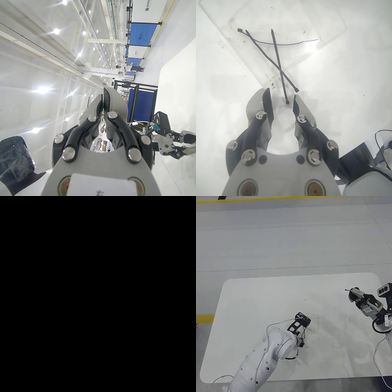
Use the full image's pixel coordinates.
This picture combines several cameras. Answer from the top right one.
Of the surface at (299, 110) and the surface at (343, 114), nearest the camera position is the surface at (299, 110).
From the camera's viewpoint, the farther of the surface at (326, 109) and the surface at (291, 86) is the surface at (326, 109).
The distance between the lens and the surface at (345, 26) is 4.6 inches.
Relative to the camera, the surface at (298, 72) sits at a depth of 5.0 inches.
The surface at (283, 43) appears at a camera distance of 4.5 inches.
The Euclidean distance from the surface at (326, 109) to the surface at (345, 26) measures 4.7 inches.
